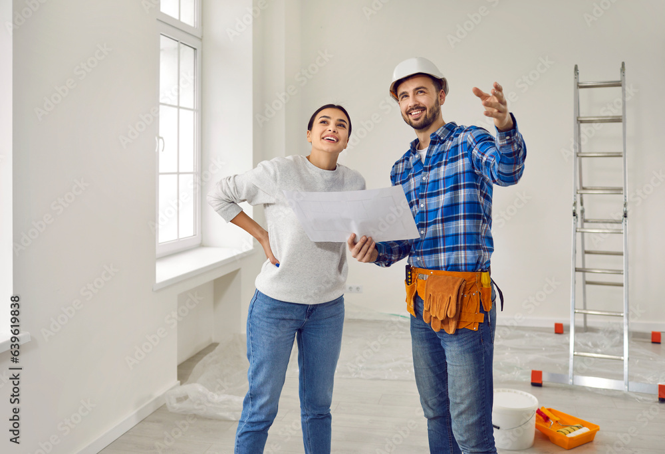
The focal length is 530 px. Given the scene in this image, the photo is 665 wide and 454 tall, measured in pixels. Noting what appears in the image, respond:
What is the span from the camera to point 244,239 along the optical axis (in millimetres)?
3912

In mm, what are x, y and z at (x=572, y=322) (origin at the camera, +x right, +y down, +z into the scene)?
(1456, 580, 3201)

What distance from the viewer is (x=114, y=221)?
2363 millimetres

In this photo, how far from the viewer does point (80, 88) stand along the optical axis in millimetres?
2111

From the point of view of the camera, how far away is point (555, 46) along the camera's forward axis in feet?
13.9

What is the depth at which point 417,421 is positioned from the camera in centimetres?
264

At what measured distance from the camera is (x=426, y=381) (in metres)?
1.68

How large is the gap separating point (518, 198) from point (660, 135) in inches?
45.5

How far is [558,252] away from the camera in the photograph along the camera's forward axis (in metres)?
4.33

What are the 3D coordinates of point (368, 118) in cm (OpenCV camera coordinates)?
(31, -95, 461)

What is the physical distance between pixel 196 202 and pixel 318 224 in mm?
2477

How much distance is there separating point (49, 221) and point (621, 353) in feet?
11.4

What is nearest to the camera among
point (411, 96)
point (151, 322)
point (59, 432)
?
point (411, 96)

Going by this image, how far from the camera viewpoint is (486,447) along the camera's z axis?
1.52 meters

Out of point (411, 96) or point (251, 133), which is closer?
point (411, 96)

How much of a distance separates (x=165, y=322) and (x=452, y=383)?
1.75 metres

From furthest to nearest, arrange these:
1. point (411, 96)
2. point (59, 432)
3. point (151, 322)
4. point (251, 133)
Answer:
point (251, 133) → point (151, 322) → point (59, 432) → point (411, 96)

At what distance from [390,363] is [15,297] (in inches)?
89.2

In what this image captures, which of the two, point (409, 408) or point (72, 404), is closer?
point (72, 404)

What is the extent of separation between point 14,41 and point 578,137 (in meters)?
3.52

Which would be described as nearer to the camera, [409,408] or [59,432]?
[59,432]

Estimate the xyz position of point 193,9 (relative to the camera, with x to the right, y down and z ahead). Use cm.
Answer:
(-99, -156, 379)

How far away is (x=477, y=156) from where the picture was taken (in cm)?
150
